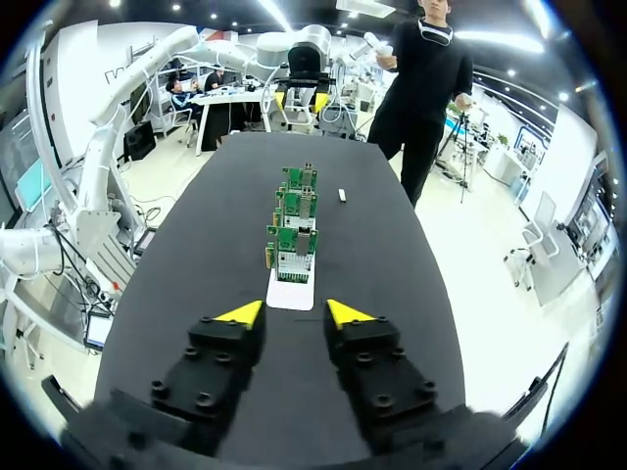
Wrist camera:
### Estimate the distance from the camera to point <154, 109>. Measure in cm.
245.8 cm.

### How long would a straight line from point <162, 96> to point <305, 195> be in cm?
385.7 cm.

### what depth is point <162, 96> at
Measure in cm.
237.6 cm.

